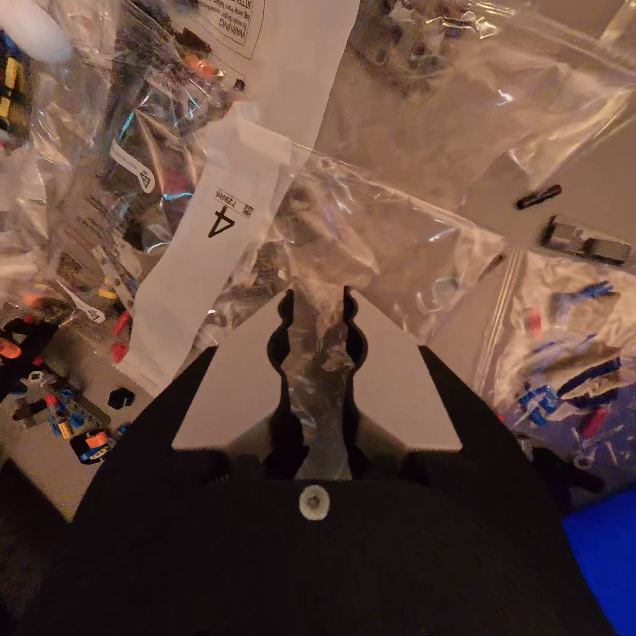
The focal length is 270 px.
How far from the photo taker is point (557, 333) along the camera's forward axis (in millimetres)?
128

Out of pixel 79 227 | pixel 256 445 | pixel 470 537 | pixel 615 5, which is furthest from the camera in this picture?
pixel 79 227

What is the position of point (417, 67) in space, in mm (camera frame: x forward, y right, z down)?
(131, 49, -123)

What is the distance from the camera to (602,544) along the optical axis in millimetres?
113

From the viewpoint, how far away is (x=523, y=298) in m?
0.132

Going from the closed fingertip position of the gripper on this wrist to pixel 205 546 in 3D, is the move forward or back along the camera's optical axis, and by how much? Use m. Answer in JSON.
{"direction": "back", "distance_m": 0.109}

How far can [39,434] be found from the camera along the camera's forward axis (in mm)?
228

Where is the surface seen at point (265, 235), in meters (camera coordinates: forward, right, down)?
(0.151, -0.030, -0.047)

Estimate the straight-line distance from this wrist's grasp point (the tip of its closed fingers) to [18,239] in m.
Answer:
0.241

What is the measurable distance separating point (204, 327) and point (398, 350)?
130mm

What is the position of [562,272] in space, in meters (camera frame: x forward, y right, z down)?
(0.127, 0.116, -0.022)

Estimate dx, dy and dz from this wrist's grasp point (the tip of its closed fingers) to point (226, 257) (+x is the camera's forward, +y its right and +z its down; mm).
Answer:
(7, -55, -21)

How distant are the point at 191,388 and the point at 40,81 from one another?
27.0 cm

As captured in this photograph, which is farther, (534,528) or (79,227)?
(79,227)

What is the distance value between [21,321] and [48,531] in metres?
0.174

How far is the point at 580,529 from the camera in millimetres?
122

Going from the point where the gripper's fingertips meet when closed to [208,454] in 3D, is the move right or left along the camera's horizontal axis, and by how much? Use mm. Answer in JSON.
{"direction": "left", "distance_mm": 26}

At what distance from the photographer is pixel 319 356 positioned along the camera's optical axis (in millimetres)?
161

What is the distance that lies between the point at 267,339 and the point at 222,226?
0.094 m

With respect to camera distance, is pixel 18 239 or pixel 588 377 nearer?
pixel 588 377

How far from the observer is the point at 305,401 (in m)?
0.166

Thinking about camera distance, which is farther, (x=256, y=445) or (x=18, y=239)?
(x=18, y=239)

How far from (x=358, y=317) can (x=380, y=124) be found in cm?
10.6

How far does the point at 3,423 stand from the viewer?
23.7 cm

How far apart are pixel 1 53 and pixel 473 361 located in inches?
14.76

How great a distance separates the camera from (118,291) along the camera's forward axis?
19.0 cm

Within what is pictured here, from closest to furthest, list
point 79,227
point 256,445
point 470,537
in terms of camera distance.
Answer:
point 470,537
point 256,445
point 79,227
